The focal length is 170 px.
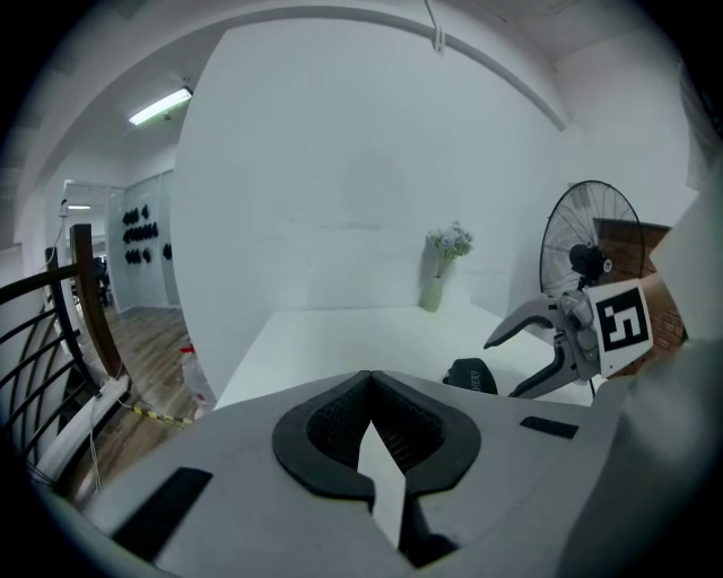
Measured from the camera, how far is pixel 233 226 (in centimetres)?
46.1

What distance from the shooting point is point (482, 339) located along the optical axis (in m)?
0.416

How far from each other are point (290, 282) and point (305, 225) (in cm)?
19.5

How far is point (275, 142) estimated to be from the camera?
1.370 ft

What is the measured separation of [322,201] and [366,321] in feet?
1.326

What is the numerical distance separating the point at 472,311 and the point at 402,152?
25.49 inches

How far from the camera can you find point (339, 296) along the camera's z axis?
23.05 inches

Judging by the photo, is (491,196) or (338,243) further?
(491,196)

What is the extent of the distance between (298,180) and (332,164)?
0.120 m

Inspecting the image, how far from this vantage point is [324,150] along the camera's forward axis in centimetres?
45.6

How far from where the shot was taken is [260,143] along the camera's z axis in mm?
408

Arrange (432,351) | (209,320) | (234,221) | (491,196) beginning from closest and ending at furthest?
(432,351), (234,221), (209,320), (491,196)

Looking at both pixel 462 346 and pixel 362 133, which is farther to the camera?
pixel 362 133

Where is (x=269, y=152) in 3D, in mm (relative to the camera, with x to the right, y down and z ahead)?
(-314, -441, 424)

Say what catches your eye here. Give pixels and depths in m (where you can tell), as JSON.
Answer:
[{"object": "vase", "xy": [432, 297], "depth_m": 0.580}, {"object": "case", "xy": [475, 377]}]

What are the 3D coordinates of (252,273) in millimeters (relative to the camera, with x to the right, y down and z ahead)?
(-382, -50, 512)

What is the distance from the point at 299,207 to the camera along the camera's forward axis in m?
0.490

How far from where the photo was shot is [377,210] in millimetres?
537
